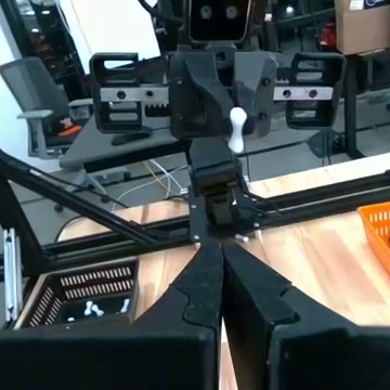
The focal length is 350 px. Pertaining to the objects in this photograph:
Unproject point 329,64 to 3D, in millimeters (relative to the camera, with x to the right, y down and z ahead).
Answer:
(100, -97, 260)

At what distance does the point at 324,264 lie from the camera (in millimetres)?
526

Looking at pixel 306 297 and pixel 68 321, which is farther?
pixel 68 321

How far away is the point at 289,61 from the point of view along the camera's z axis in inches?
10.41

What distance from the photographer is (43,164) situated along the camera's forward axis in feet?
9.553

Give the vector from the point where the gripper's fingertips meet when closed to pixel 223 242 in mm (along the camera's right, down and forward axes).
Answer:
(41, 65, 515)

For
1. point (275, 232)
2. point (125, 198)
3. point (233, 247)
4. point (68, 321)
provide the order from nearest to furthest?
point (233, 247) < point (68, 321) < point (275, 232) < point (125, 198)

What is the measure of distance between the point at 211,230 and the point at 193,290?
0.561 m

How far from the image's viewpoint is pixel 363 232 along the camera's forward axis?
0.570 meters

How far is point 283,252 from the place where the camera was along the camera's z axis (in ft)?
1.870

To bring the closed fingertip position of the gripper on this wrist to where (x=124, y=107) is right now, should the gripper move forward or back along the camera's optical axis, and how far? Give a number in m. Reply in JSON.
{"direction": "forward", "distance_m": 0.152}

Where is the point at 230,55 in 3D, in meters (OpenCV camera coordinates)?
(0.026, -0.102, 0.257)

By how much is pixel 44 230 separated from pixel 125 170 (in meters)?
0.937

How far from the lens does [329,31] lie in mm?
2400

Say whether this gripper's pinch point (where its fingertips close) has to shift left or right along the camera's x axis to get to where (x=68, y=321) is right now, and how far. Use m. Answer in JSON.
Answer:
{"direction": "left", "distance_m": 0.199}

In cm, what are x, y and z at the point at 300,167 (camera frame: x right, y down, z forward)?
(78.0, -20.5, 260.4)

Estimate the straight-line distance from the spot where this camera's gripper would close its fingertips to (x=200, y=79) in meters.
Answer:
0.152

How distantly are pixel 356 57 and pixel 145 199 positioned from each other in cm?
169.8

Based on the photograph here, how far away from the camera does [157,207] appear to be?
2.581ft

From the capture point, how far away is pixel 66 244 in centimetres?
69.1

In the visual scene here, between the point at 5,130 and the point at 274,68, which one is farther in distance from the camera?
the point at 5,130

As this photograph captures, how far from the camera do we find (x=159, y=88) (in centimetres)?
25.4

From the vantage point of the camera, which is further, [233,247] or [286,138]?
[286,138]

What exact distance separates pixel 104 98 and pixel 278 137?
3.133 meters

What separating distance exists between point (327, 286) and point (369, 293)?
0.053m

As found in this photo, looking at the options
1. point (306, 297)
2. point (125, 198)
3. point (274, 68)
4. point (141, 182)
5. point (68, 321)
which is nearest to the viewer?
point (306, 297)
